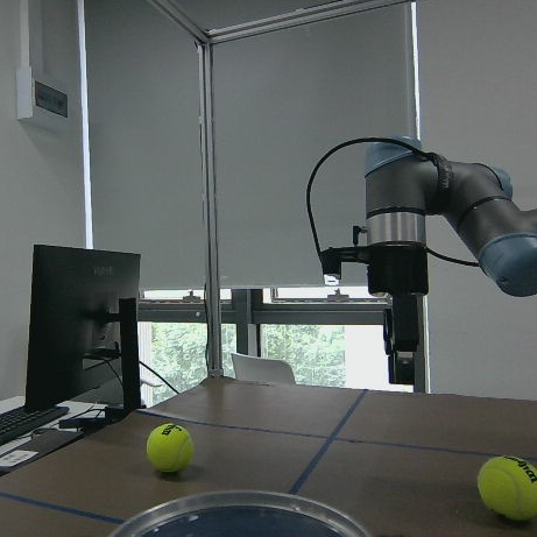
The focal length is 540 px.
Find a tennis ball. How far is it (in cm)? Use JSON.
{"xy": [511, 485], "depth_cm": 59.6}
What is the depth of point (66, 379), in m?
1.12
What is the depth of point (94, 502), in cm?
68.0
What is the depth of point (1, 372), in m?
2.42
